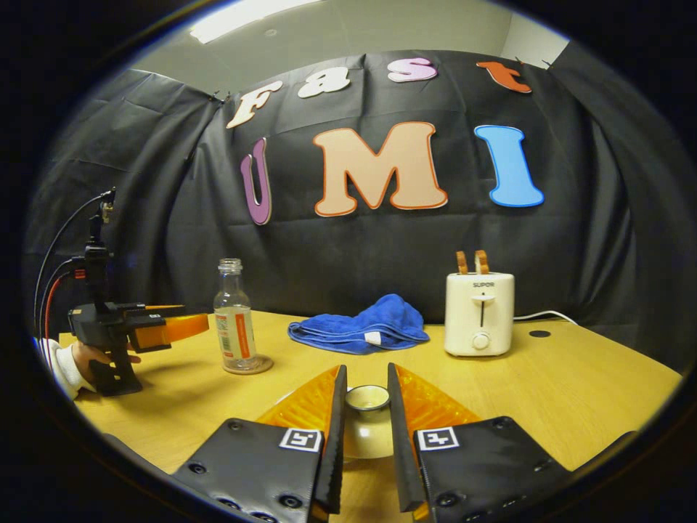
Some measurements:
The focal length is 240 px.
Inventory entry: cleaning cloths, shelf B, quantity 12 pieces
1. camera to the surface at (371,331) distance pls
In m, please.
0.480
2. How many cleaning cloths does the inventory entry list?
The entry lists 12 pieces.
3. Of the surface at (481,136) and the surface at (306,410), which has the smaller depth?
surface at (306,410)
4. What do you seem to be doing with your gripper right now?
Reaching for a small round object
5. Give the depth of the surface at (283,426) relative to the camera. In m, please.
0.065
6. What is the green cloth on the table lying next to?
The cloth is blue, not green; it's between the bottle and the toaster.
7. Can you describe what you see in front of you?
Two black and orange gripper fingers point at a small round object on a wooden table, with a clear bottle, a cloth, a white toaster holding bread and another gripper nearby, in front of a black curtain with colorful letters.
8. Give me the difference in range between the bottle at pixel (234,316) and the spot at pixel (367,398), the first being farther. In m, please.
0.209
